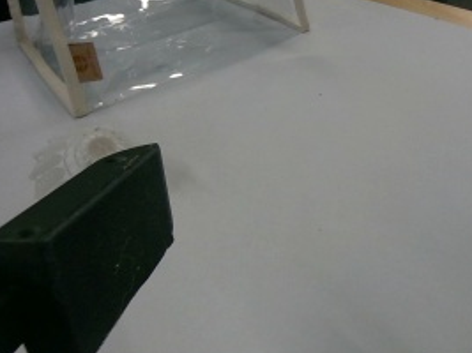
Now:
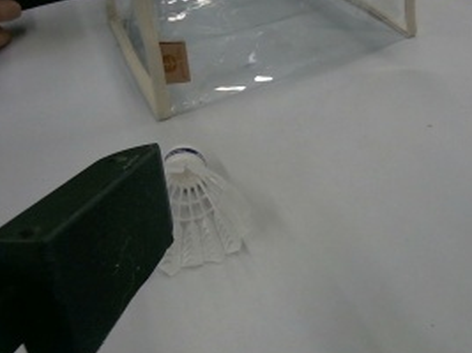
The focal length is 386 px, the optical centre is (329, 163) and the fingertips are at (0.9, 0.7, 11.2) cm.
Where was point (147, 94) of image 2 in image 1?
[63, 98]
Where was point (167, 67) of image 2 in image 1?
[78, 67]
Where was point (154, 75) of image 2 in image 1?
[67, 74]
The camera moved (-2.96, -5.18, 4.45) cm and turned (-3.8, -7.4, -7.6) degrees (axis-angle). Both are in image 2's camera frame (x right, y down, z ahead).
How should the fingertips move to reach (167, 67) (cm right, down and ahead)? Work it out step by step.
Same point in image 1: (78, 67)
Lens distortion: small
Corrected for the turn = (78, 67) rotated by (3.8, 7.4, 7.6) degrees = (155, 19)
Shift in y = 19 - 67 = -48 px
Pixels from centre = 19 - 163 = -144 px
Depth = (focal length × move down - pixels from centre × move ahead) / shift = (386 × (-5.18) - (-144) × 4.45) / (-48) = (-1999.48 - (-640.8)) / (-48) = -1358.68 / (-48) = 28.3 cm
Right of the camera = (x - centre x) × depth / focal length = (167 - 329) × 28.3 / 386 = -11.9 cm
Down from the camera = (y - centre y) × depth / focal length = (67 - 163) × 28.3 / 386 = -7.0 cm
Offset = (right, down, depth) - fingertips = (-11.9, -7.0, 28.3) - (0.9, 0.7, 11.2) = (-12.8, -7.7, 17.1) cm
Between the fingers? no
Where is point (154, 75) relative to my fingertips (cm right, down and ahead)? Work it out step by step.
Same point in image 1: (67, 74)
Lens distortion: small
Corrected for the turn = (67, 74) rotated by (3.8, 7.4, 7.6) degrees = (144, 25)
Shift in y = 25 - 75 = -50 px
Pixels from centre = 25 - 163 = -138 px
Depth = (focal length × move down - pixels from centre × move ahead) / shift = (386 × (-5.18) - (-138) × 4.45) / (-50) = (-1999.48 - (-614.1)) / (-50) = -1385.38 / (-50) = 27.7 cm
Right of the camera ≈ -12.7 cm
Down from the camera ≈ -6.5 cm
Offset = (right, down, depth) - fingertips = (-12.7, -6.5, 27.7) - (0.9, 0.7, 11.2) = (-13.6, -7.2, 16.5) cm
Between the fingers? no
